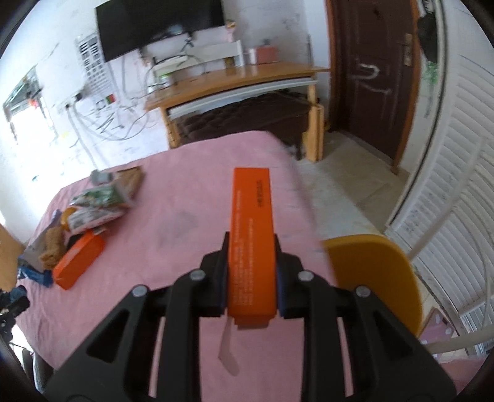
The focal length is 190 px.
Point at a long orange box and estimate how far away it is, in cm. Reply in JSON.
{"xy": [252, 235], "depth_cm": 9.8}
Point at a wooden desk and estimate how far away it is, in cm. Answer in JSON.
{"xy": [235, 80], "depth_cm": 87.4}
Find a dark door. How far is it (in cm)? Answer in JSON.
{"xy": [374, 71], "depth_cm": 103.5}
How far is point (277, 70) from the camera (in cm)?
102.2
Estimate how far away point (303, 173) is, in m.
1.37
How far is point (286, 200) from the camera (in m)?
0.20
